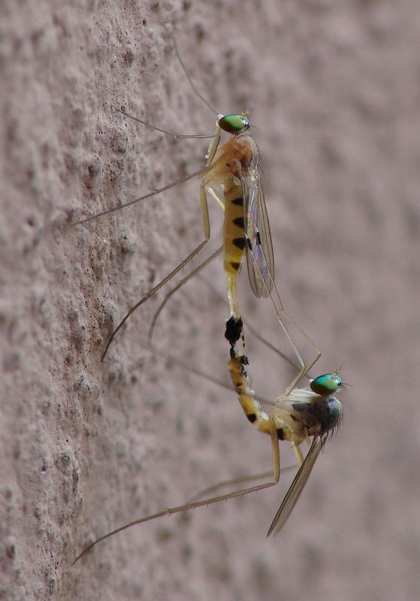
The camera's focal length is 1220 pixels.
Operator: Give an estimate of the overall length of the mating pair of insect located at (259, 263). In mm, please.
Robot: 13 millimeters.
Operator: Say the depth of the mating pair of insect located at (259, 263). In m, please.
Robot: 0.032 meters.
